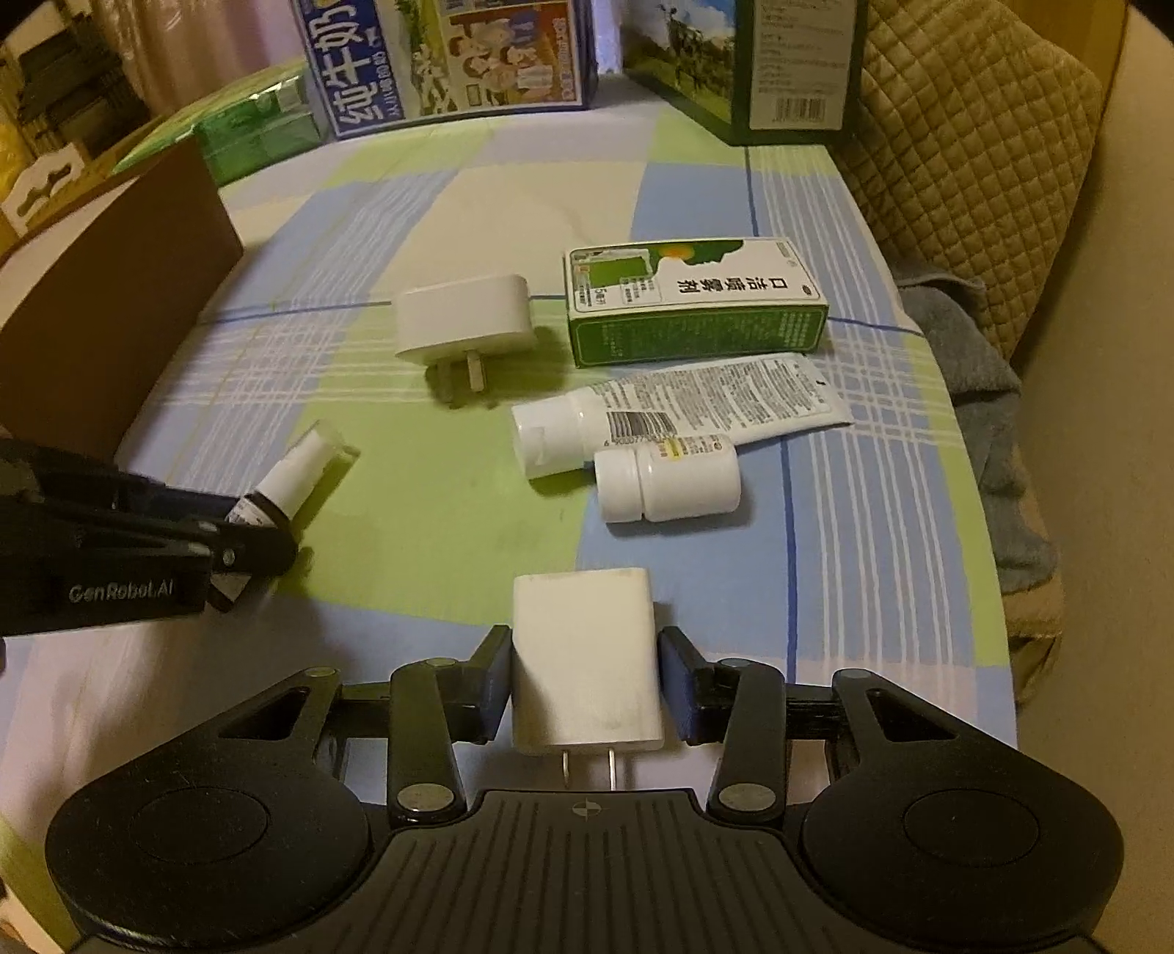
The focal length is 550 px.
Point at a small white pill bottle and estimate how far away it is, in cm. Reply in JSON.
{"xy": [665, 484], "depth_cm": 17.7}
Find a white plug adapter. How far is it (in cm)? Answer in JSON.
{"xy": [467, 316], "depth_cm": 20.3}
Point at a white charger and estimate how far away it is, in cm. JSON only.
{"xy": [582, 660], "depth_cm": 13.0}
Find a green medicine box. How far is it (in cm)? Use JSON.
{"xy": [689, 307], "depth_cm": 21.5}
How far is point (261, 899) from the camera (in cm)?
3.5
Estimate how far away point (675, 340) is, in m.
0.229
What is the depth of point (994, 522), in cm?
49.5
